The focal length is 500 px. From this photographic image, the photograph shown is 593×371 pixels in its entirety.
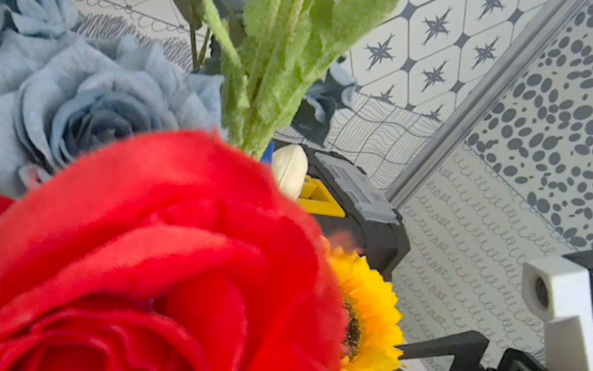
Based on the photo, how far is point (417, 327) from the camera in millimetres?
1001

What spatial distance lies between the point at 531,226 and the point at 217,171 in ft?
2.995

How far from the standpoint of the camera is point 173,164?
6.2 centimetres

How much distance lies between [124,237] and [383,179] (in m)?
0.975

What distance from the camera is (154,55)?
0.516 feet

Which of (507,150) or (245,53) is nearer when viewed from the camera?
(245,53)

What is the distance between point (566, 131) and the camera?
898 mm

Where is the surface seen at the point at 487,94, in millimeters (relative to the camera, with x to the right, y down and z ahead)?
(292, -128, 972)

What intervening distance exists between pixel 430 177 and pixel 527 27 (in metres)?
0.252

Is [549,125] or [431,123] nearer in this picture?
[549,125]

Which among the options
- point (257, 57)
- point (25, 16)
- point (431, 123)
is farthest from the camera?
point (431, 123)

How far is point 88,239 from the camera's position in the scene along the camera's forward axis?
0.057m

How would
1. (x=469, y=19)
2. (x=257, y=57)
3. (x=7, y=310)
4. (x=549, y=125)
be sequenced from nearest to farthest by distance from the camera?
(x=7, y=310)
(x=257, y=57)
(x=469, y=19)
(x=549, y=125)

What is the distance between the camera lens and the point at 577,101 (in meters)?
0.897

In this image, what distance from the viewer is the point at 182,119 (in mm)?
152

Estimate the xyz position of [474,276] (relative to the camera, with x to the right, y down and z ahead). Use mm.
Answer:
(285, 152, 946)

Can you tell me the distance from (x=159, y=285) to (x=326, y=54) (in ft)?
0.551

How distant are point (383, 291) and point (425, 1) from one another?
1.797 ft

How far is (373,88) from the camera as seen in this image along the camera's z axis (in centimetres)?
84.1

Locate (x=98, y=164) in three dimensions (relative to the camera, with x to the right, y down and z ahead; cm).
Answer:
(-2.4, -0.3, 6.0)

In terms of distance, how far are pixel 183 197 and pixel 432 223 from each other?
98.8cm

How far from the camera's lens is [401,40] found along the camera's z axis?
2.653ft

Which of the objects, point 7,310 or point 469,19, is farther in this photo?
point 469,19
